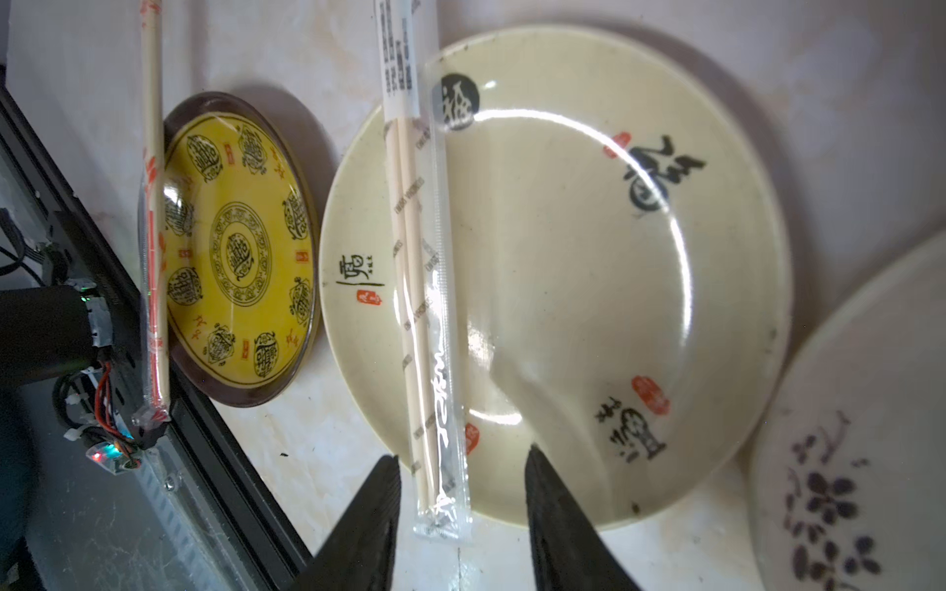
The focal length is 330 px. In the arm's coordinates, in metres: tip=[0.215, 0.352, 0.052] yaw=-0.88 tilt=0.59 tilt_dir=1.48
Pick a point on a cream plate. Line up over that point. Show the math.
Cream plate: pixel (625, 292)
Going straight down, the gripper lands at: (504, 417)
Gap right in the picture ≈ 0.041 m
Gap up in the picture ≈ 0.048 m
Picture right, in the arm's axes = (cos(yaw), sin(yaw)) = (cos(-0.88), sin(-0.88)) = (0.637, -0.771)
Picture up, in the arm's axes = (-sin(yaw), cos(yaw)) = (0.771, 0.637)
Move = gap right × picture right + gap up × picture up = 0.041 × (0.637, -0.771) + 0.048 × (0.771, 0.637) = (0.063, -0.001) m
Target = tip + move = (0.215, 0.352) + (0.063, -0.001) = (0.278, 0.351) m
Distance to move = √(0.063² + (-0.001)²) = 0.063 m
Lined up to begin with (within 0.02 m)? 0.063 ≥ 0.02, so no
